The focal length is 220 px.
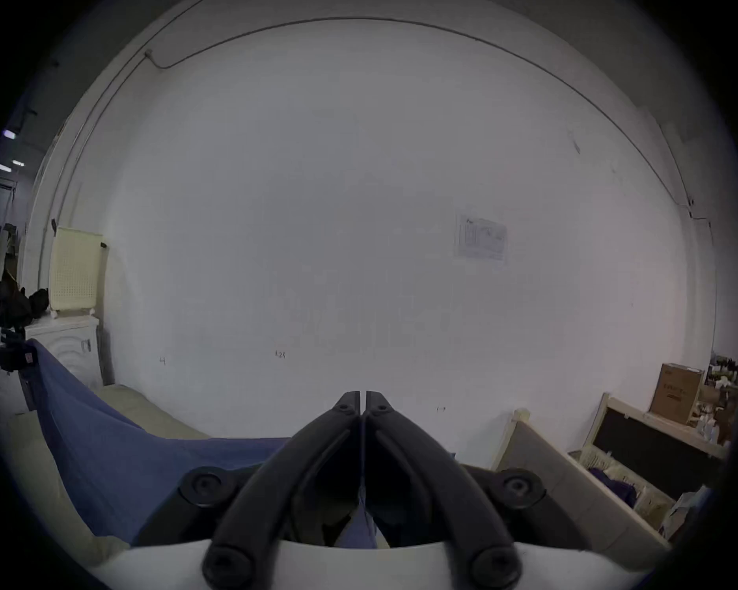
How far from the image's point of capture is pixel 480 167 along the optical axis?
2.476 feet

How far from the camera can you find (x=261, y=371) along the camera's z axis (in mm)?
742

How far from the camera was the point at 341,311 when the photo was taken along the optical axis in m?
0.749

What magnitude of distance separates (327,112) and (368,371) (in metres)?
1.063

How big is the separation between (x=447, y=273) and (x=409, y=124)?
2.115 feet

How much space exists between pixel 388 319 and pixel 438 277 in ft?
0.743

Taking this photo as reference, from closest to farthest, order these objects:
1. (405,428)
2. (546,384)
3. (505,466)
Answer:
(405,428), (505,466), (546,384)

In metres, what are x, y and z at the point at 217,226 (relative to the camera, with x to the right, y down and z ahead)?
(-0.613, -0.281, 0.743)

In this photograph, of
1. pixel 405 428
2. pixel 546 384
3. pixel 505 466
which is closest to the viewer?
pixel 405 428

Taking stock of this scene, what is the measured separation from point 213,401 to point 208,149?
1159mm

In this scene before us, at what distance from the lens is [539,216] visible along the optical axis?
0.758 m

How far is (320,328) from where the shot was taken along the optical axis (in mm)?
747

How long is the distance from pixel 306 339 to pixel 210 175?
2.767 feet

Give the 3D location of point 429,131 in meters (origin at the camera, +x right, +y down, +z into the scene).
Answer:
(0.255, -0.678, 0.751)

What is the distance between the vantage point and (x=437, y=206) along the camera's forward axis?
2.472 ft

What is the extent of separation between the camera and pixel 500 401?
2.460 ft

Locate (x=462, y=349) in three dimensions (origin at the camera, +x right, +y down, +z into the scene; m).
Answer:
(0.338, 0.196, 0.752)

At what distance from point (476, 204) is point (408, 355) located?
0.622m

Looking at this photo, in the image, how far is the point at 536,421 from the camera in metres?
0.747

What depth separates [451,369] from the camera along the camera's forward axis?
2.464 feet

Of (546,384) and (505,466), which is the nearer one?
(505,466)
